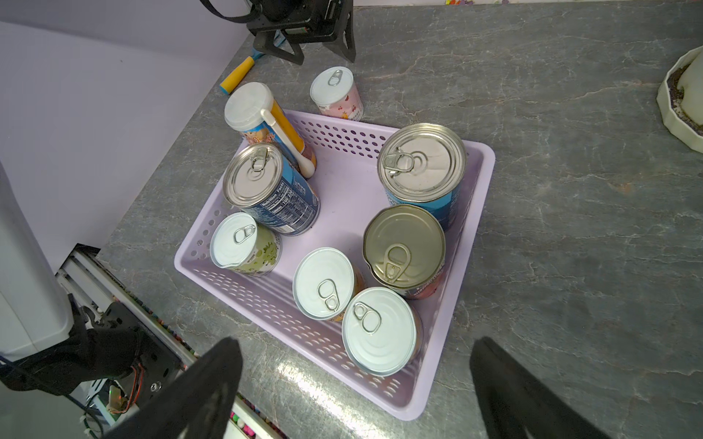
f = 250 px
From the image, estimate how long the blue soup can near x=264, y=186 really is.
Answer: My estimate is 0.134 meters.
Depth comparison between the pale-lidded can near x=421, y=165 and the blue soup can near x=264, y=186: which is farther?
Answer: the blue soup can
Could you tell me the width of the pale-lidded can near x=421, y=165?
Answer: 0.081 meters, roughly.
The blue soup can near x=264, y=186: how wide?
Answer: Around 0.075 meters across.
